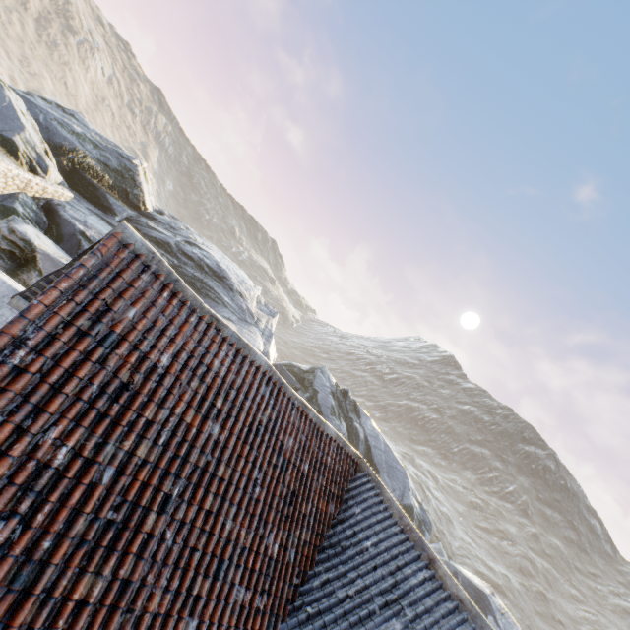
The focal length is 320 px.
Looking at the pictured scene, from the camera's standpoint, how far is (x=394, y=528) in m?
7.03

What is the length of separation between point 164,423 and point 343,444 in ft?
16.4

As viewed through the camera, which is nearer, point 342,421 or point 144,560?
point 144,560

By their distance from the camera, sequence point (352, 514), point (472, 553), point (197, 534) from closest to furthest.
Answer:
point (197, 534), point (352, 514), point (472, 553)

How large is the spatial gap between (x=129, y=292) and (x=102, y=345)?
77 cm

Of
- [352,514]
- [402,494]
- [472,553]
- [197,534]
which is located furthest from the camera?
[472,553]

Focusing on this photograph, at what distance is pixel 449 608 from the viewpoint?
5680 mm

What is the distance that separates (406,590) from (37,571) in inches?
232

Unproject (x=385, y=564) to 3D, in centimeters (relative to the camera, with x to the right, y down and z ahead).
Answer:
(141, 500, 631)

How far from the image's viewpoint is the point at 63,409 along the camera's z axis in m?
3.40

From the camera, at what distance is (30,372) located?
10.5 ft

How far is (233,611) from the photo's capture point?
15.0 ft

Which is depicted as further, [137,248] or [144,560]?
[137,248]

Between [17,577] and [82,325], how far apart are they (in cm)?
240

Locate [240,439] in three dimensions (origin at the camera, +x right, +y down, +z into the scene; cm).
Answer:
(-124, 208, 527)

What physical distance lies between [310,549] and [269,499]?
66.6 inches

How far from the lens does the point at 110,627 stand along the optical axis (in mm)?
3320

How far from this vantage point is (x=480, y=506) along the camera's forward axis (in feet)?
201

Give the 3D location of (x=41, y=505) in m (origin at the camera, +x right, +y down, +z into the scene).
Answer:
(-2.68, 1.87, 3.09)

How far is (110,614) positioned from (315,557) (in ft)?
13.1

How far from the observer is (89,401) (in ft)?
11.9

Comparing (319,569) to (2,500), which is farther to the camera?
(319,569)

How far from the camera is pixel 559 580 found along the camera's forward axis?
179 feet
